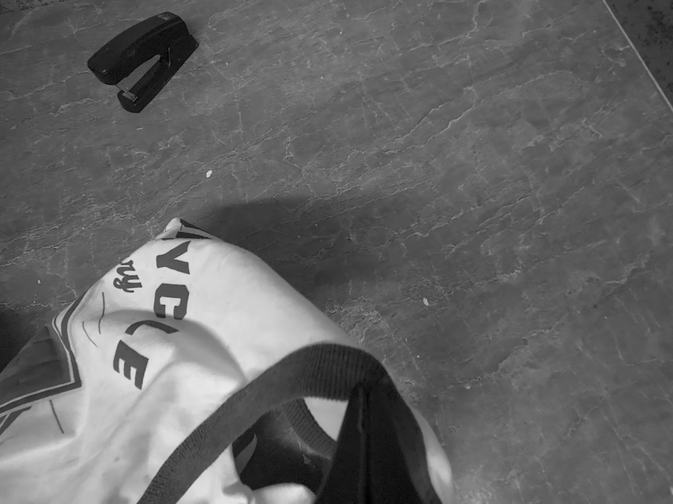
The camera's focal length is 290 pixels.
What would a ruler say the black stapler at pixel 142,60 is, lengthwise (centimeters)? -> 9.7 cm
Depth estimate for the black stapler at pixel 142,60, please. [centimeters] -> 29.3 cm
